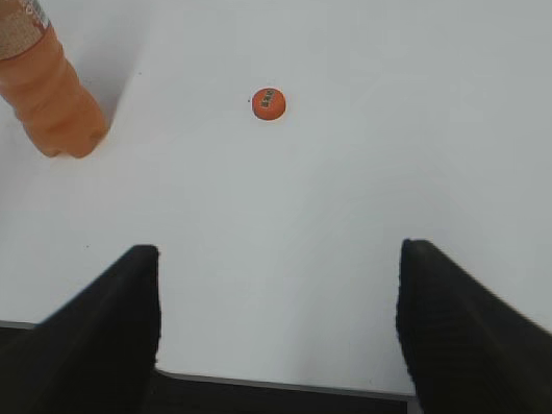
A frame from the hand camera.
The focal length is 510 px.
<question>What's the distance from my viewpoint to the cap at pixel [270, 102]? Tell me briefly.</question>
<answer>17.3 inches or so.</answer>
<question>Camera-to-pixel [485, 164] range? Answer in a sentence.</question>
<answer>The camera is 16.0 inches from pixel [485, 164].</answer>
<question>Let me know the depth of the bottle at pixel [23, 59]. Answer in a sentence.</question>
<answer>It's roughly 13.7 inches from the lens.</answer>
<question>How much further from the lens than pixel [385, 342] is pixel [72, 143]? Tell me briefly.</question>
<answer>Around 3.1 inches deeper.</answer>
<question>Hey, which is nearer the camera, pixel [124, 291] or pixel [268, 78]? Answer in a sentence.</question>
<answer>Pixel [124, 291] is closer.</answer>
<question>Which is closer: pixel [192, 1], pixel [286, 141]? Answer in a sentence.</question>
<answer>Pixel [286, 141] is closer.</answer>
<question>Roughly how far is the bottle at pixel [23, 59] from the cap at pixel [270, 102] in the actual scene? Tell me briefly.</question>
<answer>Just about 7.5 inches.</answer>
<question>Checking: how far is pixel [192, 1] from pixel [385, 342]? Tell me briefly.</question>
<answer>Somewhere around 15.8 inches.</answer>
